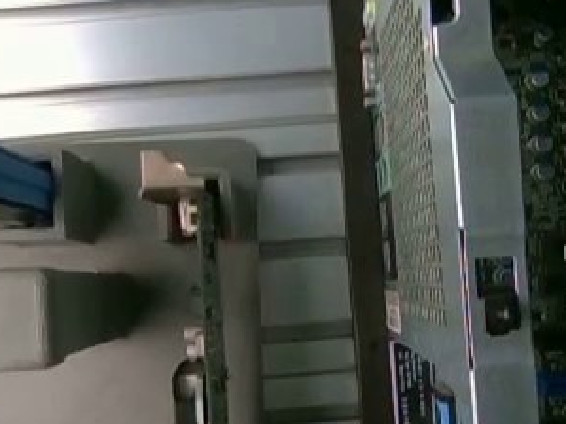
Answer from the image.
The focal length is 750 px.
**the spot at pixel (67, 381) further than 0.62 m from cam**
No.

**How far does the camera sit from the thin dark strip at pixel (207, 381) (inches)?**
Maybe 10.7 in.

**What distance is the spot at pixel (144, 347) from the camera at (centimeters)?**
34.7 cm.

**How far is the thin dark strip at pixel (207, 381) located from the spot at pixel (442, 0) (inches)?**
approx 6.0 in

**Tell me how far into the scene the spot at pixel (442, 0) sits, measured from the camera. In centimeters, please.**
It's 20.8 cm away.

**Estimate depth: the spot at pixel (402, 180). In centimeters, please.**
Depth: 27.1 cm.

